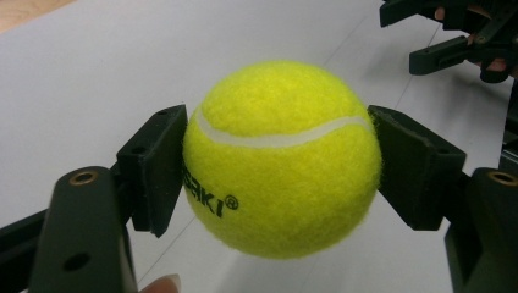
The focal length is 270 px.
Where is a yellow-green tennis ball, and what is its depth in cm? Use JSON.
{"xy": [282, 156], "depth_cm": 7.7}
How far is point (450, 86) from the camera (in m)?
0.32
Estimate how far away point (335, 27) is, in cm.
36.4
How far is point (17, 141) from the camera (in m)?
0.22
